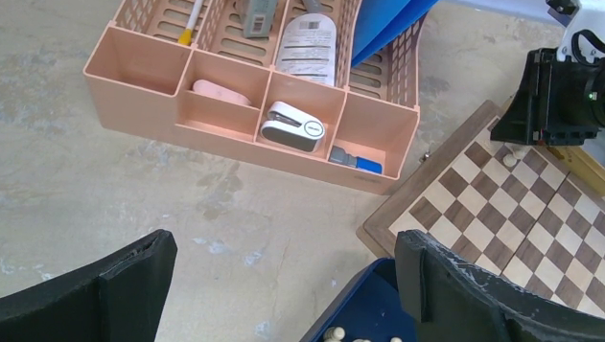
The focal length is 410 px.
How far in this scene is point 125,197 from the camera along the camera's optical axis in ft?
1.35

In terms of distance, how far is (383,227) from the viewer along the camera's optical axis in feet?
1.43

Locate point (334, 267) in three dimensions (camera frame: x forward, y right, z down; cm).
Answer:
(43.0, 3.3, 10.1)

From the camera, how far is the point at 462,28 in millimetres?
663

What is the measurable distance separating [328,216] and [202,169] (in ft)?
0.48

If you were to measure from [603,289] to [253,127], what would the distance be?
1.455 feet

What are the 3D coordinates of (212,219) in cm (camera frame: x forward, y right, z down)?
(42.4, -9.2, 5.0)

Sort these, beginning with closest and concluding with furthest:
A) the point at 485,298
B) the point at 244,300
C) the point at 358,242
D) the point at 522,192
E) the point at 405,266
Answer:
1. the point at 485,298
2. the point at 405,266
3. the point at 244,300
4. the point at 358,242
5. the point at 522,192

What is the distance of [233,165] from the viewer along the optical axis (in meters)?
0.46

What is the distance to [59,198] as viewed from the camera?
15.68 inches

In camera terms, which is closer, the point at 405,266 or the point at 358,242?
the point at 405,266

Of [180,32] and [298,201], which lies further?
[180,32]

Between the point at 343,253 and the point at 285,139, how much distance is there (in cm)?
13.7

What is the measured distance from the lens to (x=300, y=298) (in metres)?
0.41

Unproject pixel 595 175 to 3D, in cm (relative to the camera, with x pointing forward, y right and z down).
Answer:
(52.3, 38.3, 0.6)

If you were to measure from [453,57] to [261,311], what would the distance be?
0.47m

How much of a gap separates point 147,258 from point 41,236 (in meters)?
0.32

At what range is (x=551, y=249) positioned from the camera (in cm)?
47.3

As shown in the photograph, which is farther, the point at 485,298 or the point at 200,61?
the point at 200,61

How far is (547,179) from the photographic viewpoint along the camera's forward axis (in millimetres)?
522

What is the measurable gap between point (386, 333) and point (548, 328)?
375 millimetres

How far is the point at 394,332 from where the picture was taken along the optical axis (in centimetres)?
41.1

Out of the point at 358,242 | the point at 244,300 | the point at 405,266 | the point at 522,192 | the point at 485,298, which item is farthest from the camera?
the point at 522,192
